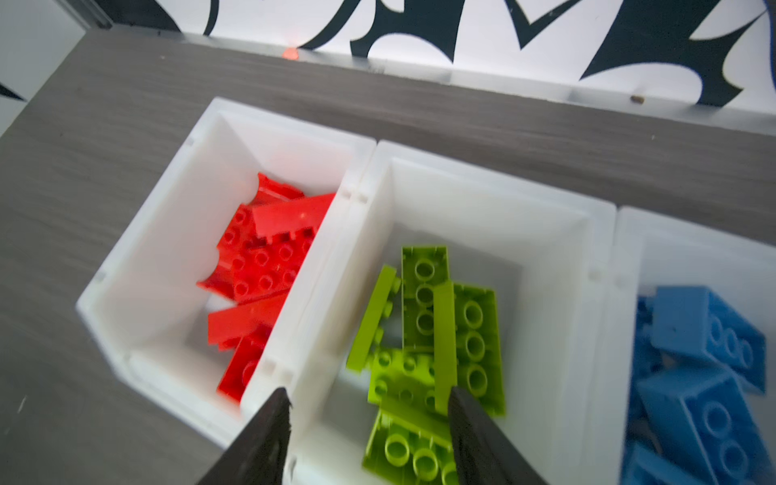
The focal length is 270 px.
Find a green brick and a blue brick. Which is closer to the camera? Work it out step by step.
Green brick: at (424, 261), depth ≈ 18.3 cm
Blue brick: at (648, 469), depth ≈ 11.4 cm
Depths: 11.4 < 18.3
Closer: blue brick
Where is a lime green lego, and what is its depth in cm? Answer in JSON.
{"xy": [389, 283], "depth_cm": 18.0}
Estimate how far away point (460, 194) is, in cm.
15.1
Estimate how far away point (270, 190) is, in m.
0.23
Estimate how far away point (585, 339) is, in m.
0.11
